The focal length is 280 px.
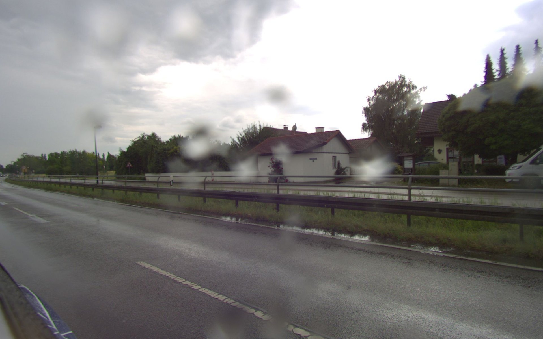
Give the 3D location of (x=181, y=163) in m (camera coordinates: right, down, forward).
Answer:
(-9.94, -0.58, 32.70)

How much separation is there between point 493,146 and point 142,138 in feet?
157

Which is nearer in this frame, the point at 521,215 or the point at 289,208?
the point at 521,215

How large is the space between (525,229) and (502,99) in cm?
1541

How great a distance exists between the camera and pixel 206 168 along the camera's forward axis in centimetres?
3076

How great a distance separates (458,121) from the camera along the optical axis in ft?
61.2

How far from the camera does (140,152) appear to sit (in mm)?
42996

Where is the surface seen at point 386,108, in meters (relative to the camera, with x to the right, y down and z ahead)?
(20.94, -10.19, 49.62)

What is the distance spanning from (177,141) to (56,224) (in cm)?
3642

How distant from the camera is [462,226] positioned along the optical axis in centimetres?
643

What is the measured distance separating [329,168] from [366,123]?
1321 inches

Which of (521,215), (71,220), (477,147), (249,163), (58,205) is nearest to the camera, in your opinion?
(521,215)

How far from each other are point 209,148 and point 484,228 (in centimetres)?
2711

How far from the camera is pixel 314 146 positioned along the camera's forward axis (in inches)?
981

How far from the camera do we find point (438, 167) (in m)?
18.2

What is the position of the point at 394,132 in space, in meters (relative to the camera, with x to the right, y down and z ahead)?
(22.48, -6.20, 49.65)

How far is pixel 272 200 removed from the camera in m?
8.83

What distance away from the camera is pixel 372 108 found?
171 feet

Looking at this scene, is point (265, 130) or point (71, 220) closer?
point (71, 220)

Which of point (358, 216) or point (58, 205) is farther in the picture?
point (58, 205)

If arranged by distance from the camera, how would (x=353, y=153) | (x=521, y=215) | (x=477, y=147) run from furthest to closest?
(x=353, y=153) > (x=477, y=147) > (x=521, y=215)

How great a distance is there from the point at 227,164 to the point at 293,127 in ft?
63.0

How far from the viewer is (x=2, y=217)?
1005 cm
